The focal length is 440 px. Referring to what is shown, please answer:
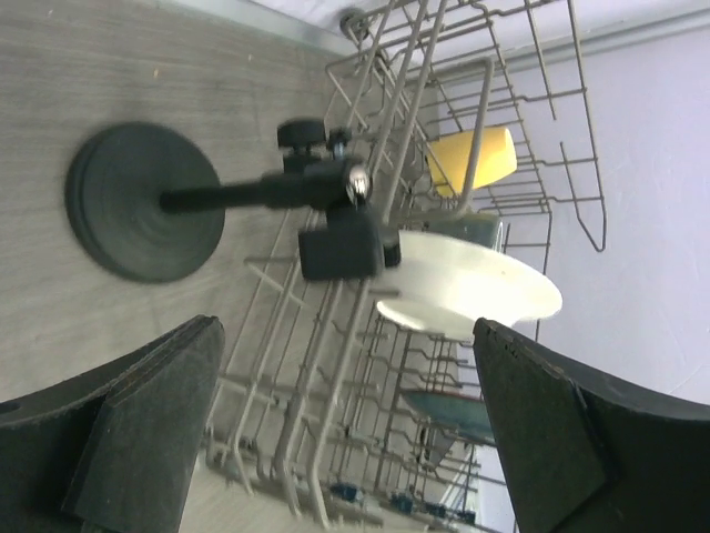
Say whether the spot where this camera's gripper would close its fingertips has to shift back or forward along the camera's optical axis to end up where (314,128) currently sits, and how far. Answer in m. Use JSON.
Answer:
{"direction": "forward", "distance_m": 0.079}

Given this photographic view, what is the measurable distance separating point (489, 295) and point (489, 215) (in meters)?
0.236

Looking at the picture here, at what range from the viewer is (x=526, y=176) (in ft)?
2.415

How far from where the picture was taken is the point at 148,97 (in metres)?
0.307

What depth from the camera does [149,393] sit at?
9.4cm

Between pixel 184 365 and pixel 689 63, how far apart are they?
2.514 feet

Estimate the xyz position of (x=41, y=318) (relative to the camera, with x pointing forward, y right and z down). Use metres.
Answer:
(0.253, -0.185, 0.029)

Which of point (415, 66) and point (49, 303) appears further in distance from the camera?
point (415, 66)

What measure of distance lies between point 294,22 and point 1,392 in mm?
413

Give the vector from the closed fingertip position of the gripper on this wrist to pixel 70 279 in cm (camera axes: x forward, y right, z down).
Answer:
(11.7, -17.3, -1.2)

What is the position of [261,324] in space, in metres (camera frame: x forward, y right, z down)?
(0.401, -0.087, 0.051)

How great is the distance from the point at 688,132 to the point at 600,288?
10.13 inches

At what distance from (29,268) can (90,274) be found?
0.111 ft

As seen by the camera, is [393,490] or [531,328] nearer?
[393,490]

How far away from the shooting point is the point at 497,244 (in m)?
0.556

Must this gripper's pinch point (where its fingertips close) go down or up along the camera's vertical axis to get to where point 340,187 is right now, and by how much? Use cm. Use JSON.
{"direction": "up", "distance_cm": 5.7}

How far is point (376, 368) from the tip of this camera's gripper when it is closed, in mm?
433

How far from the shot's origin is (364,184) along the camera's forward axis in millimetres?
216

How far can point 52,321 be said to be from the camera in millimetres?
258

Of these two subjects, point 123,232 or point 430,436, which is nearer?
point 123,232

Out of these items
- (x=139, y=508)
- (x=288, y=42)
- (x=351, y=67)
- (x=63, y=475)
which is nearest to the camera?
(x=63, y=475)

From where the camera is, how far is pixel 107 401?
0.078 metres

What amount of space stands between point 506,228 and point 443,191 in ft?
0.754

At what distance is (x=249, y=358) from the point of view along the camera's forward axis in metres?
0.388

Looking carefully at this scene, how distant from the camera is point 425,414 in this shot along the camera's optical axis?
0.503 metres

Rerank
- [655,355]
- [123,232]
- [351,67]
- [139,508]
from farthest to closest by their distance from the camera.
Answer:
1. [655,355]
2. [351,67]
3. [123,232]
4. [139,508]

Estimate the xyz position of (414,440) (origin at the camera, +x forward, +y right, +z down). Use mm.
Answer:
(611, 82, 241)
